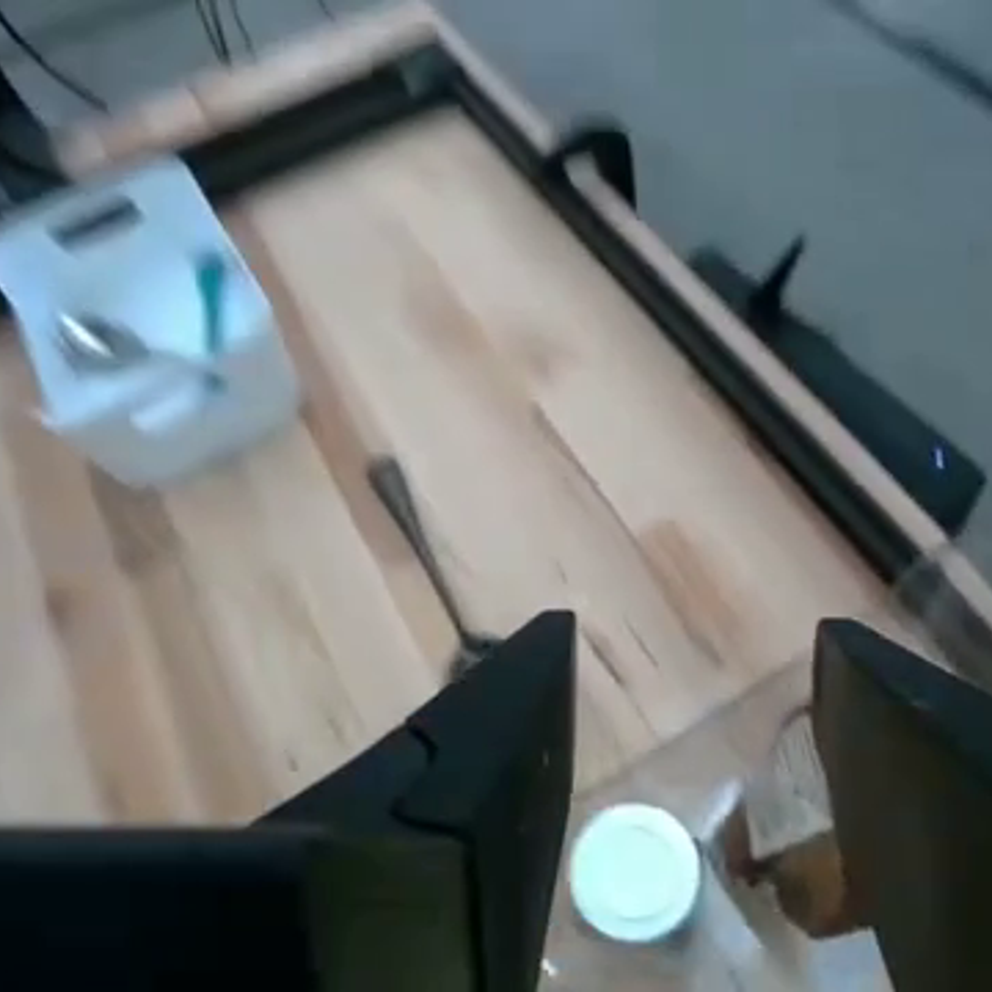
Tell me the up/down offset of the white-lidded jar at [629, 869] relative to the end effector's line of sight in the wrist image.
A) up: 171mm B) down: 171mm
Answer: B
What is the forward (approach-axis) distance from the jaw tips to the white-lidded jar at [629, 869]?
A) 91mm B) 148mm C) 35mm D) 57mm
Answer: B
